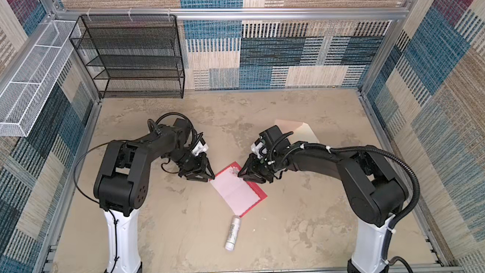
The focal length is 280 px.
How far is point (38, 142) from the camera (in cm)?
87.2
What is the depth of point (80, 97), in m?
1.14
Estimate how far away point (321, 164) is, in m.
0.63
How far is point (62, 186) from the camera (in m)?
1.00
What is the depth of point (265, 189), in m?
0.93
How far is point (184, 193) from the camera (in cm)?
94.0
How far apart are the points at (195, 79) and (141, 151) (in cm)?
69.0
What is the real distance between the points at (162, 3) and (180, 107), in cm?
40.7
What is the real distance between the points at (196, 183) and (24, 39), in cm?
68.4
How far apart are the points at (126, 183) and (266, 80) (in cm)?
83.8
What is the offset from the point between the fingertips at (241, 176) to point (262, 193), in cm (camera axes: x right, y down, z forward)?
6.8, 5.3, -1.8
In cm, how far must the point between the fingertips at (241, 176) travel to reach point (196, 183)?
15.6
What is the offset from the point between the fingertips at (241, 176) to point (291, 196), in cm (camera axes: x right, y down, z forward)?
16.3, 6.3, -2.2
